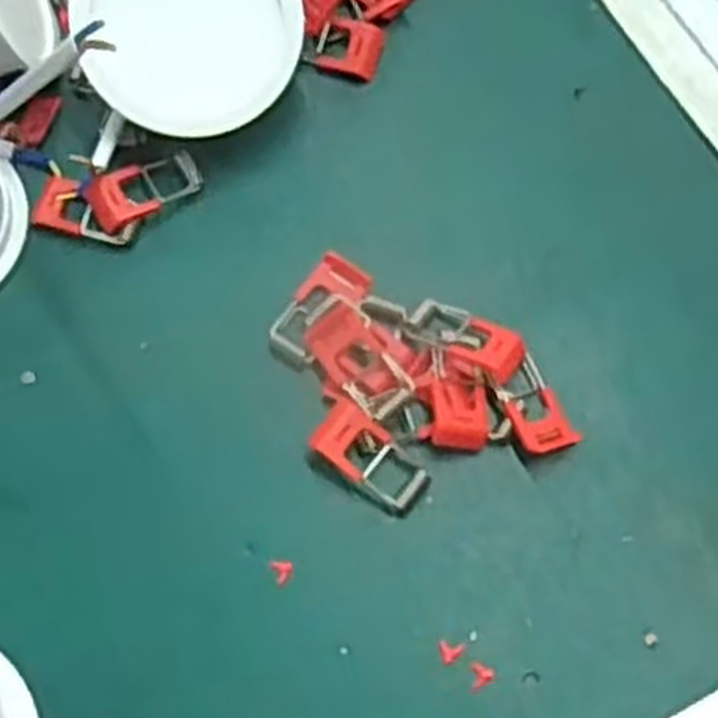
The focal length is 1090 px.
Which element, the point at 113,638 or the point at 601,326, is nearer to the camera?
the point at 113,638

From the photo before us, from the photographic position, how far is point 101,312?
1.144 feet

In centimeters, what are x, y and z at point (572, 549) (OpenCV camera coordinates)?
(6.4, 5.7, 32.8)

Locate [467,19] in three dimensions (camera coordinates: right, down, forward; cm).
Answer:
(3.8, -11.9, 38.6)

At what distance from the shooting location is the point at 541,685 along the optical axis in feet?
1.025

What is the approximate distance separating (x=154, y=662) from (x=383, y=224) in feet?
0.517

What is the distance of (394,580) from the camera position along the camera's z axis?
322mm

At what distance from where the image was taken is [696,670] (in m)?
0.315

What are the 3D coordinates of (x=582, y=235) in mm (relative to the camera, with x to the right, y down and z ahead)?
(73, -40, 359)

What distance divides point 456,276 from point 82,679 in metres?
0.170

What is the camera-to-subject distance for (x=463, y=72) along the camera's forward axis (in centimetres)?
38.1

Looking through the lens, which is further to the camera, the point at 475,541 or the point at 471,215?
the point at 471,215

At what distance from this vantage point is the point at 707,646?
0.318 meters

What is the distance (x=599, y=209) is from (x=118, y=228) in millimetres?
158

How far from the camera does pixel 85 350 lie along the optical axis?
0.345 meters

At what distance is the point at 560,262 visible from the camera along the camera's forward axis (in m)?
0.357

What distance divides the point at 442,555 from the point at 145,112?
0.549 ft

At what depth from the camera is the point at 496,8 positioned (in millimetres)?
387

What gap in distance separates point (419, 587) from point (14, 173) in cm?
19.1

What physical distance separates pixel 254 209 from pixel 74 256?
0.061m

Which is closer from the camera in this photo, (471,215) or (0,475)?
(0,475)
